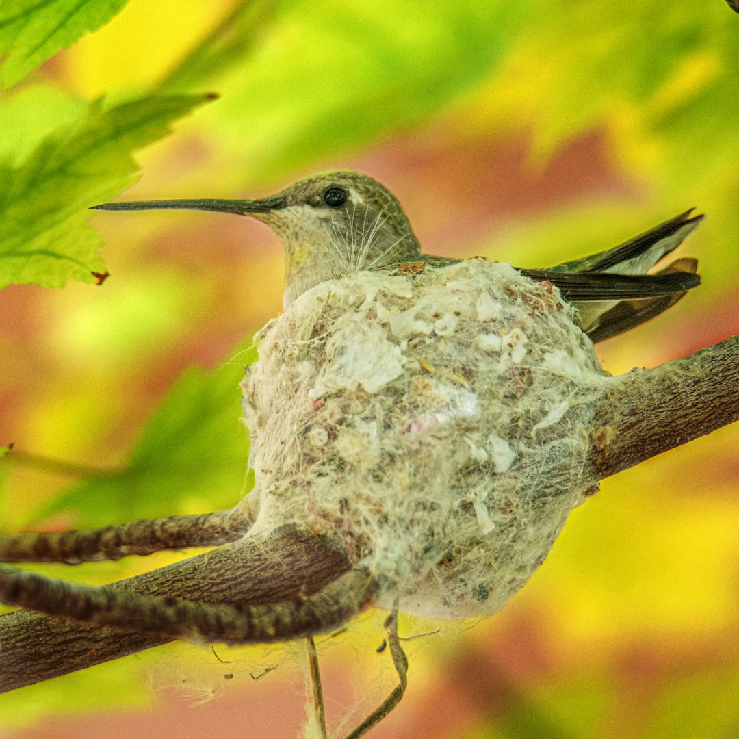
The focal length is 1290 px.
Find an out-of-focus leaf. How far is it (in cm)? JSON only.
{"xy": [173, 456], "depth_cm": 15.4}
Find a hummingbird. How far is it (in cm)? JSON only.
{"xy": [389, 241], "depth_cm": 16.9}
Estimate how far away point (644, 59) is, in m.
0.156
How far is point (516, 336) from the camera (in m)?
0.138
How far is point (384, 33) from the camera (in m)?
0.153
